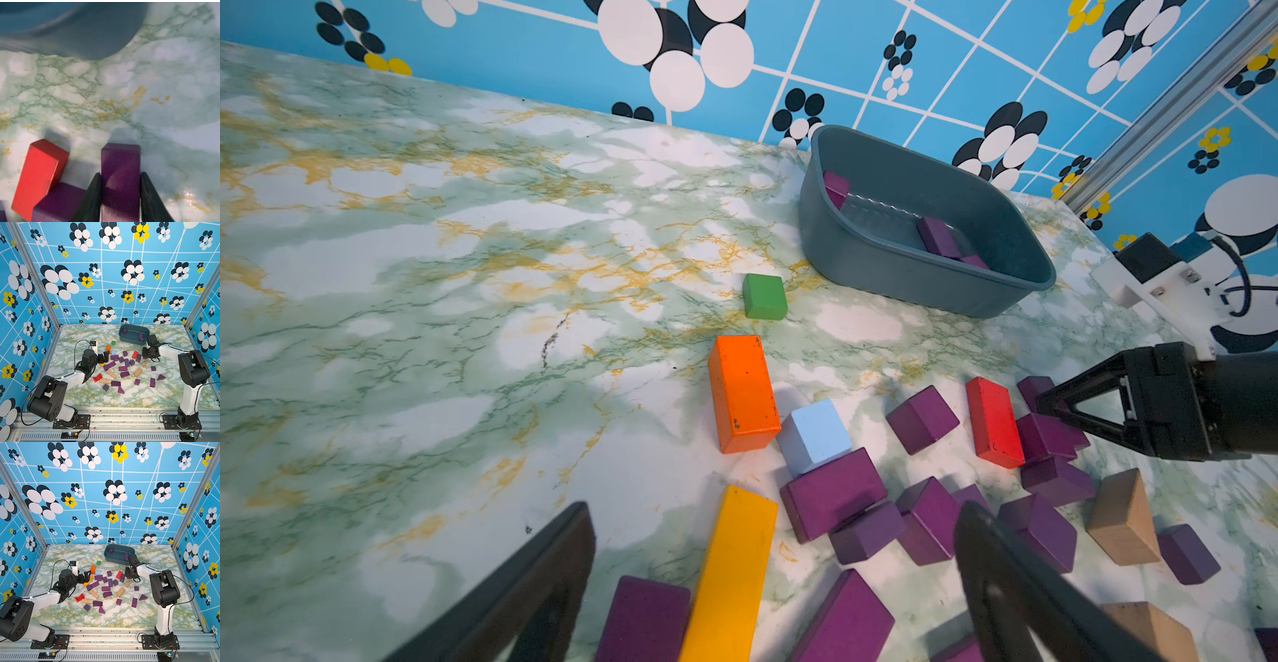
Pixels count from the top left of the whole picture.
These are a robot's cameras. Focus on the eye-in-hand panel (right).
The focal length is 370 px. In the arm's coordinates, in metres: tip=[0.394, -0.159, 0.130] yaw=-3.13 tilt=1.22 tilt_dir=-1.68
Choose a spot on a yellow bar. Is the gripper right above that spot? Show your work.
Yellow bar: pixel (736, 574)
Going straight down, the gripper lands at: (690, 584)
Offset right in the picture ~ 0.019 m
Offset up in the picture ~ 0.004 m
Picture right, in the arm's axes = (cos(yaw), sin(yaw)) = (cos(-3.13), sin(-3.13)) = (-1.000, -0.012)
Picture up, in the arm's axes = (-sin(yaw), cos(yaw)) = (0.012, -1.000)
Move = offset right * picture right + offset up * picture up = 0.019 * (-1.000, -0.012) + 0.004 * (0.012, -1.000) = (-0.019, -0.004) m
New position = tip + move = (0.394, -0.159) + (-0.019, -0.004) = (0.375, -0.163) m
Length of the move = sqrt((-0.019)**2 + (-0.004)**2) = 0.019 m
Lined up (within 0.02 m)? 0.019 < 0.02, so yes
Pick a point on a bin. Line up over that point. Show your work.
Bin: pixel (879, 263)
Going straight down, the gripper lands at: (690, 584)
Offset right in the picture ~ 0.117 m
Offset up in the picture ~ 0.203 m
Picture right, in the arm's axes = (cos(yaw), sin(yaw)) = (cos(-3.13), sin(-3.13)) = (-1.000, -0.012)
Picture up, in the arm's axes = (-sin(yaw), cos(yaw)) = (0.012, -1.000)
Move = offset right * picture right + offset up * picture up = 0.117 * (-1.000, -0.012) + 0.203 * (0.012, -1.000) = (-0.115, -0.204) m
New position = tip + move = (0.394, -0.159) + (-0.115, -0.204) = (0.279, -0.363) m
Length of the move = sqrt((-0.115)**2 + (-0.204)**2) = 0.234 m
Lined up already (within 0.02 m)? 0.234 >= 0.02, so no
